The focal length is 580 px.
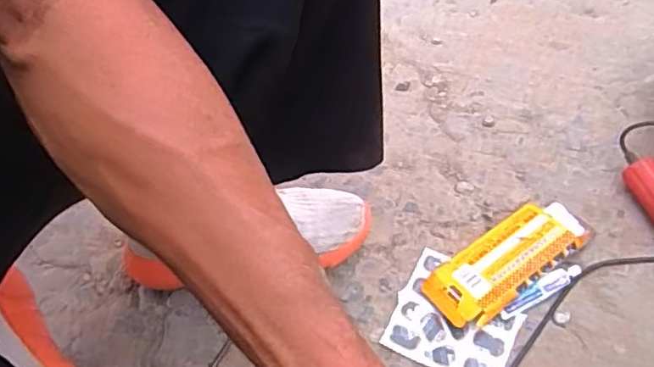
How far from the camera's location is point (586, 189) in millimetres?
700

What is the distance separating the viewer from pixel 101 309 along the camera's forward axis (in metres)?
0.68

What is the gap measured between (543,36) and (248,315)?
0.73 metres

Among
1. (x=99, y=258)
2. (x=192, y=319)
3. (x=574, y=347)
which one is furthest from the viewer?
(x=99, y=258)

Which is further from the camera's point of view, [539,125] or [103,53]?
[539,125]

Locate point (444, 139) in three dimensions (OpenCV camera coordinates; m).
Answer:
(0.155, -0.058, 0.765)

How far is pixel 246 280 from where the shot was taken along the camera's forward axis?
10.67 inches

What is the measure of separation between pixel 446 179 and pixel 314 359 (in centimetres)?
50.0

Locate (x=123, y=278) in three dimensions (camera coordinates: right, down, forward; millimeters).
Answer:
(-247, 115, 707)

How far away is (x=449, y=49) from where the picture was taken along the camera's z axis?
0.85m

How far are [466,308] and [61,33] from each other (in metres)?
0.47

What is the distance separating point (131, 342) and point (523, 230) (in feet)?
1.49

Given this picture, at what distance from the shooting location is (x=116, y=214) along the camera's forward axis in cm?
28.6

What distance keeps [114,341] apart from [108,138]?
45.6cm

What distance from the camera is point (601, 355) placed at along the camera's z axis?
1.942 feet

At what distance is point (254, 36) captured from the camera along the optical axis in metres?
0.37

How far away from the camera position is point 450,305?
2.005 ft

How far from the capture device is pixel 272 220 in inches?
10.89

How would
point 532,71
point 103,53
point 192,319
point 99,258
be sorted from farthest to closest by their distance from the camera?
point 532,71 > point 99,258 > point 192,319 > point 103,53

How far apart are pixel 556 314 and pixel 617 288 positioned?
74 millimetres

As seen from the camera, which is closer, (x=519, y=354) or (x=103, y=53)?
(x=103, y=53)

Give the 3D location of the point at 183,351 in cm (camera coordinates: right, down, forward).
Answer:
(-15.7, 18.4, 63.8)

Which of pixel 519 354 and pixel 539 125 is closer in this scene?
pixel 519 354
